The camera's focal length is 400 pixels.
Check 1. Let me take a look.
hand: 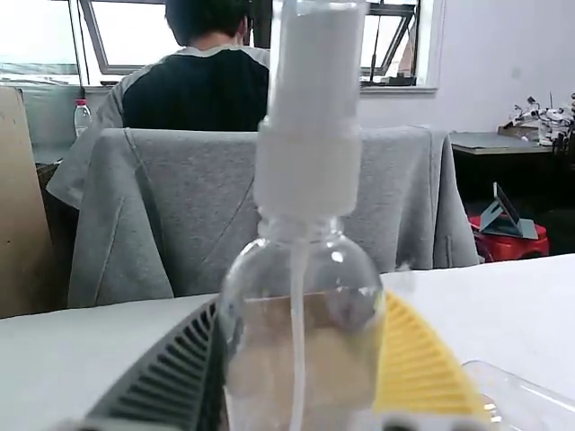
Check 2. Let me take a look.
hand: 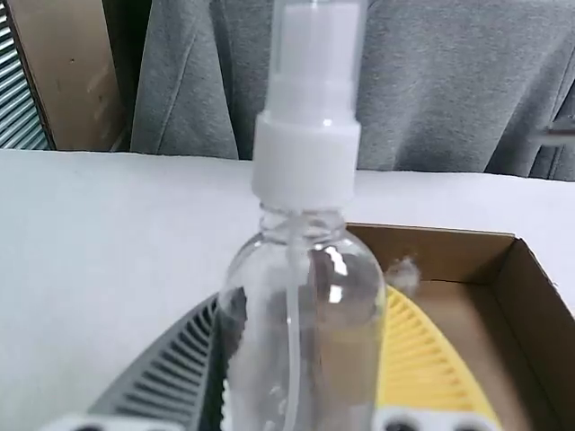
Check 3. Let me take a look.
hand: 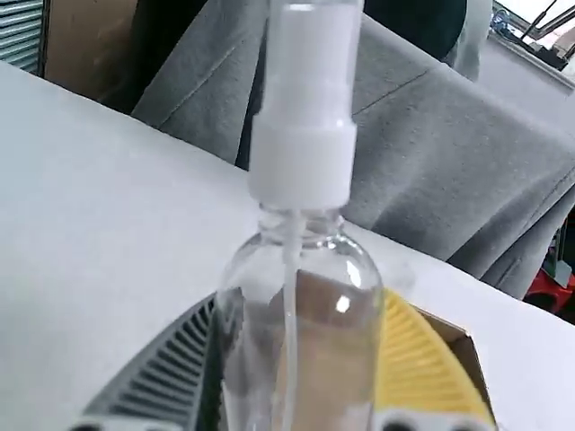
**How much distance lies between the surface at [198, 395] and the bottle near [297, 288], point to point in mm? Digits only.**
30

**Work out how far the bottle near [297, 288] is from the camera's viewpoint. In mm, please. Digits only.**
91

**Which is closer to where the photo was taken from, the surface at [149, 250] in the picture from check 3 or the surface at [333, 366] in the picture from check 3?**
surface at [333, 366] in the picture from check 3

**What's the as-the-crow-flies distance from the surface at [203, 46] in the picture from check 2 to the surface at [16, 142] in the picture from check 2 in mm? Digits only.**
529

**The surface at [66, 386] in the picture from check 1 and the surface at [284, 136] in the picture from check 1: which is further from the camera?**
surface at [66, 386] in the picture from check 1

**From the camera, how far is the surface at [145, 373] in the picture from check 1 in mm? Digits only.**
85

